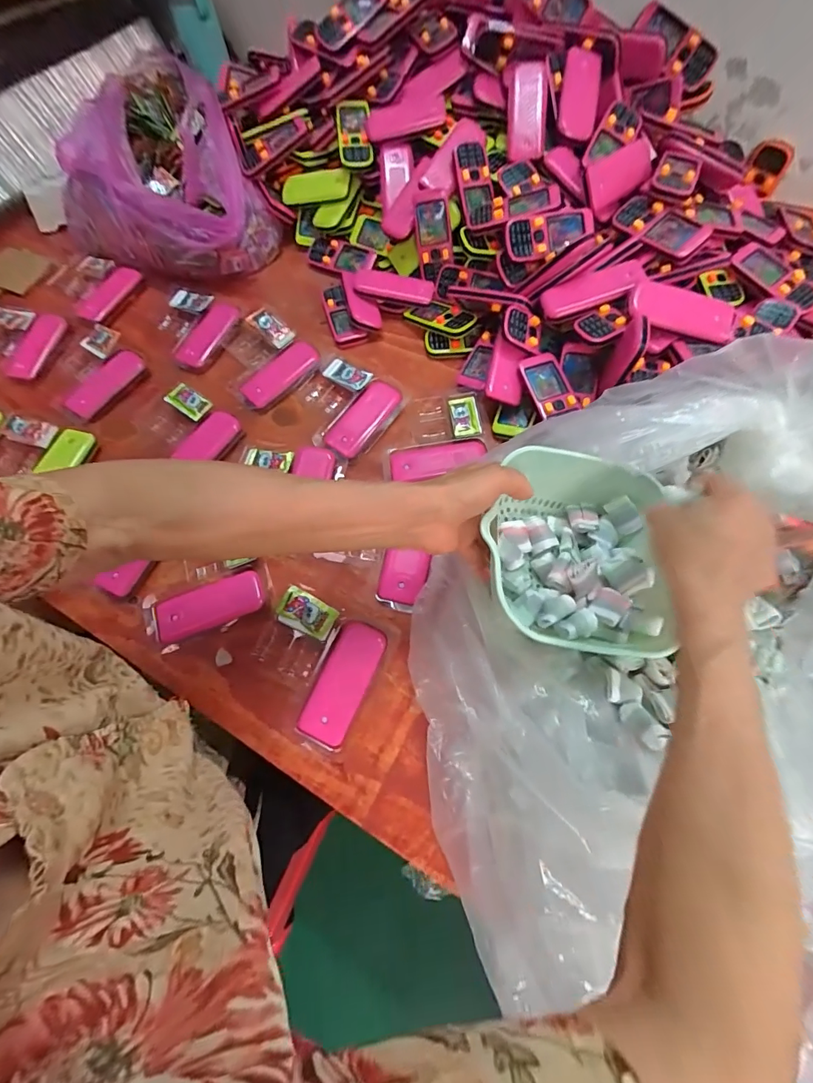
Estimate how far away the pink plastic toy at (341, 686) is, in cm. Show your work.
Opposite edges: (370, 625), (315, 742)
Real size across the view ≈ 11.8 cm
Size in the image = √((370 - 315)² + (742 - 625)²) = 129 px
Focal length ≈ 440 px
Distance from the camera = focal length · real size / size in the image = 440 · 11.8 / 129 = 40.2 cm
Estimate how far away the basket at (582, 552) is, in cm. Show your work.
Opposite edges: (582, 454), (583, 653)
Real size across the view ≈ 16.3 cm
Size in the image = √((583 - 582)² + (653 - 454)²) = 199 px
Distance from the camera = focal length · real size / size in the image = 440 · 16.3 / 199 = 36.0 cm
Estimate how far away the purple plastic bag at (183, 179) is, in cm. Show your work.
Opposite edges: (168, 53), (168, 276)
Real size across the view ≈ 31.7 cm
Size in the image = 276 - 53 = 223 px
Distance from the camera = focal length · real size / size in the image = 440 · 31.7 / 223 = 62.5 cm
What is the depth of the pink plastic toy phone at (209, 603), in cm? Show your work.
Opposite edges: (155, 627), (263, 586)
Real size across the view ≈ 11.5 cm
Size in the image = √((263 - 155)² + (627 - 586)²) = 116 px
Distance from the camera = focal length · real size / size in the image = 440 · 11.5 / 116 = 43.6 cm
